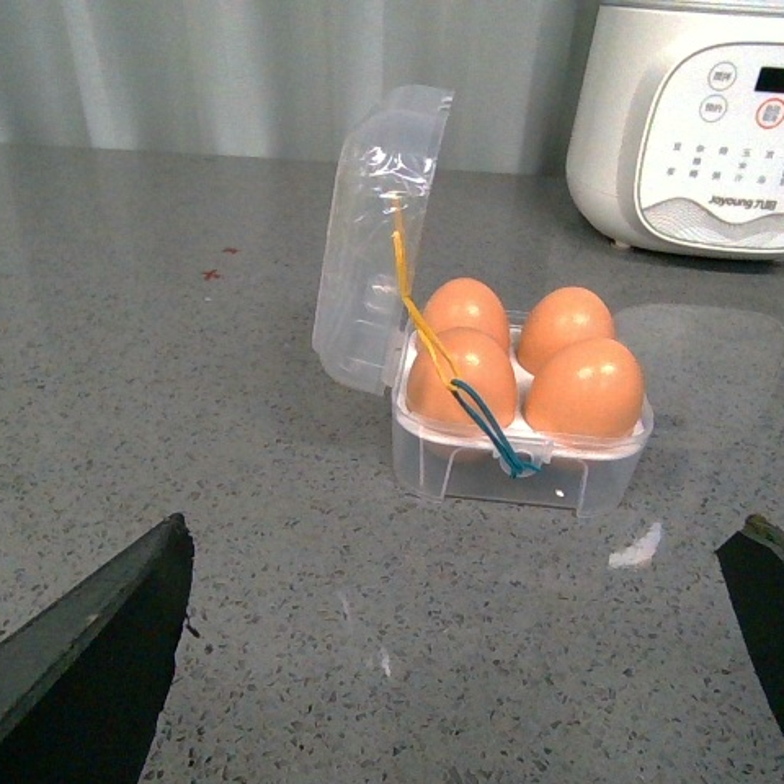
1. Robot: what's my move to the white blender located at [760, 123] in my own frame, on all axes in centimeters? Positive means right and up and forward.
22.5, 1.7, 37.3
2. How far ahead of your fingertips is the egg located at [583, 387], counting only the way the gripper faces in centimeters?
12.3
3. Can you tell me the distance from the gripper's fingers to the box located at [523, 466] in centimeters?
13.3
4. How far should the hand move laterally to line up with the egg located at [583, 387] in centimeters? Positive means right.
5.6
